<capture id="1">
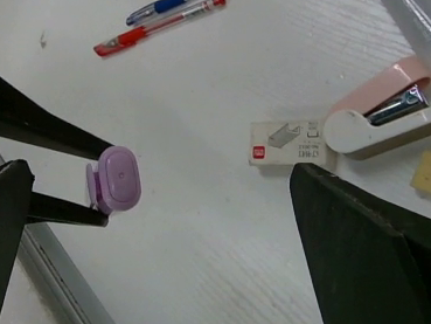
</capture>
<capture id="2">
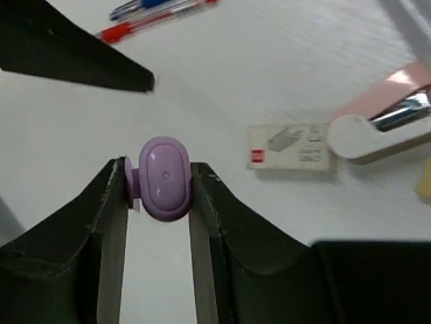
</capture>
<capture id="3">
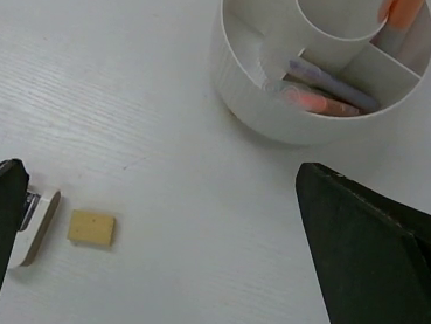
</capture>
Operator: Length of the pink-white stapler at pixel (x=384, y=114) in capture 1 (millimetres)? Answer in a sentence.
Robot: Taking its longest dimension, the pink-white stapler at pixel (x=384, y=114) in capture 1 measures about 56 mm.
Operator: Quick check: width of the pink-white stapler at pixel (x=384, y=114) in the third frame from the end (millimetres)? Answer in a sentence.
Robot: The width of the pink-white stapler at pixel (x=384, y=114) in the third frame from the end is 38 mm.
